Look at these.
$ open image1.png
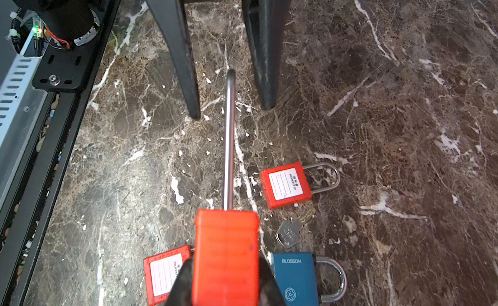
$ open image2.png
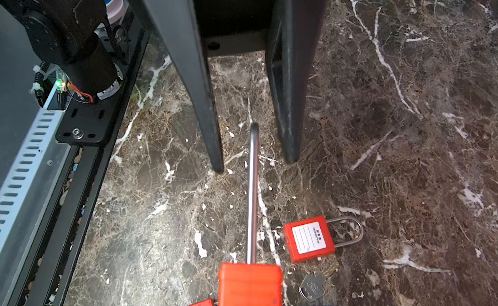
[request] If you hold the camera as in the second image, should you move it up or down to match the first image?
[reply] down
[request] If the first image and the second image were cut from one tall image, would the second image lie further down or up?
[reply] up
